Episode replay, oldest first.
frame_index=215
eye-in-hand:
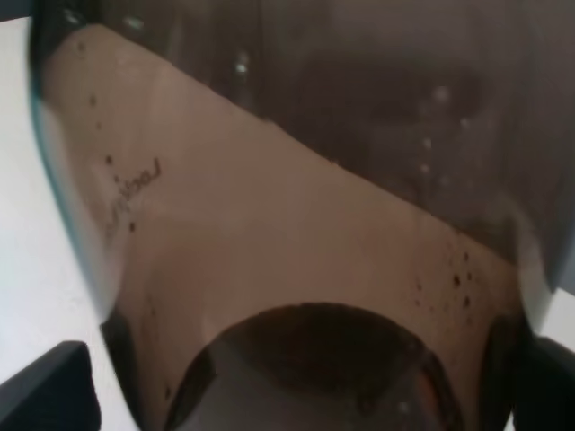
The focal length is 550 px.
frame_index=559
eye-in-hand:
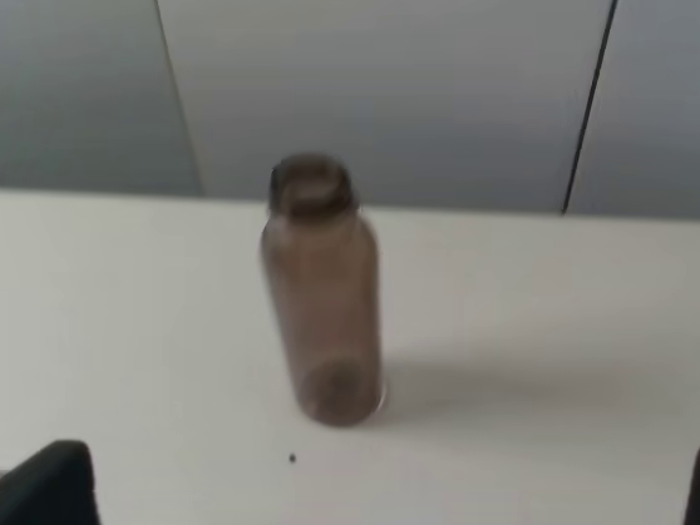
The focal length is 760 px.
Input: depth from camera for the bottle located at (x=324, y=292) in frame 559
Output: Looks like 16 in.
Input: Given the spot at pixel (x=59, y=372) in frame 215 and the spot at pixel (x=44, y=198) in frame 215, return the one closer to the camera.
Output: It's the spot at pixel (x=59, y=372) in frame 215.
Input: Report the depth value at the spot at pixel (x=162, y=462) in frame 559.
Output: Roughly 20 in.
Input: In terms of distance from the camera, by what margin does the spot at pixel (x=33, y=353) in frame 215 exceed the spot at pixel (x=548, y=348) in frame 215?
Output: I'd say 4 in.
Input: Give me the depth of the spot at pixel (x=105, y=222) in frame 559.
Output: The spot at pixel (x=105, y=222) in frame 559 sits about 27 in away.
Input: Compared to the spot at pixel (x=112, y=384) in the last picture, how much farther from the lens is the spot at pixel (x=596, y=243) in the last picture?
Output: Roughly 4 in.
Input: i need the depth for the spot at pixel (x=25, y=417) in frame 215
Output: It's roughly 4 in from the lens.
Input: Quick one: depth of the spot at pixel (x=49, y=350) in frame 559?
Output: I'd estimate 23 in.
